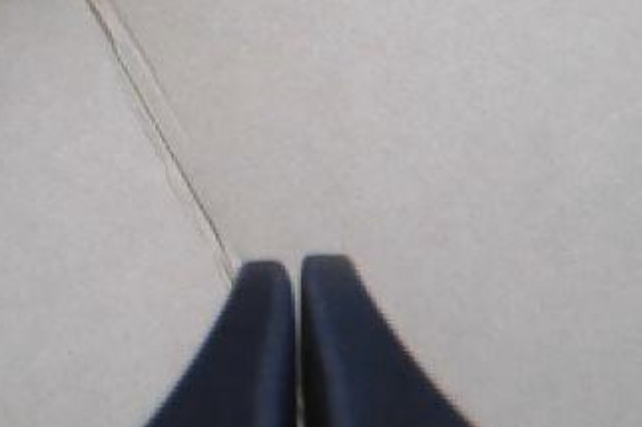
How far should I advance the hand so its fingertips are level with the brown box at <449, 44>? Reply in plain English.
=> Along the gripper's pointing direction, the brown box at <449, 44> lies ahead of the fingertips by 21.8 cm.
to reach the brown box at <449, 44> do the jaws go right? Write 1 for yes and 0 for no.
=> 1
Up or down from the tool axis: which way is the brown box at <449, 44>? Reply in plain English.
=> In the gripper's own frame, pointing straight at the brown box at <449, 44> requires the gripper to move down.
